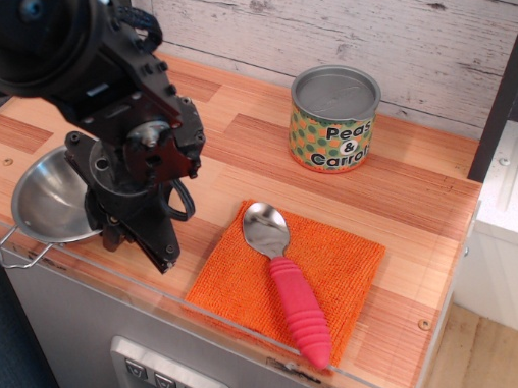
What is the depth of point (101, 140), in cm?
26.3
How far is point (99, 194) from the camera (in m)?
0.370
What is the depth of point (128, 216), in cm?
37.0
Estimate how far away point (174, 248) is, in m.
0.368
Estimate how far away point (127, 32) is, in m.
0.243
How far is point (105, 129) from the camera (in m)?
0.254
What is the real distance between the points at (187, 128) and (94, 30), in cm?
12.0
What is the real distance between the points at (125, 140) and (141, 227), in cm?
11.2
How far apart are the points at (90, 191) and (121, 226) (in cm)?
3.0
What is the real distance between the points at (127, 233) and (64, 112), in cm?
15.5
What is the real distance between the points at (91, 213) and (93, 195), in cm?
1.7
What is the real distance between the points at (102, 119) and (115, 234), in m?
0.148
